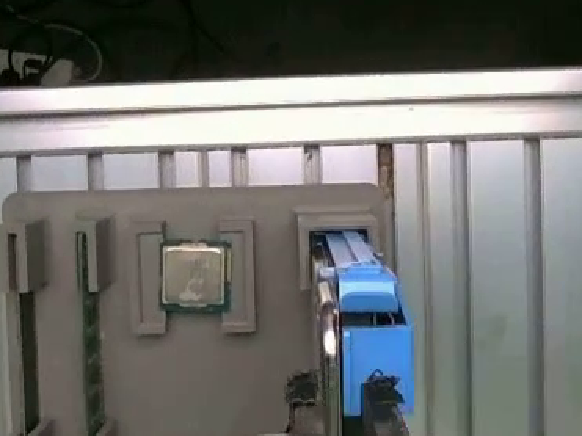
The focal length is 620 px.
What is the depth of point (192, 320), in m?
0.33
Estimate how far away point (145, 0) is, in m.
1.15
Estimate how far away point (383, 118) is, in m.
0.34
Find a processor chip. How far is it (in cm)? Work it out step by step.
Pixel: (196, 265)
Edge pixels: (195, 242), (195, 309)
Apparent size = 309 - 242 = 67 px
True size: about 3.5 cm
Distance from the camera = focal length * true size / apparent size = 620 * 3.5 / 67 = 32.4 cm
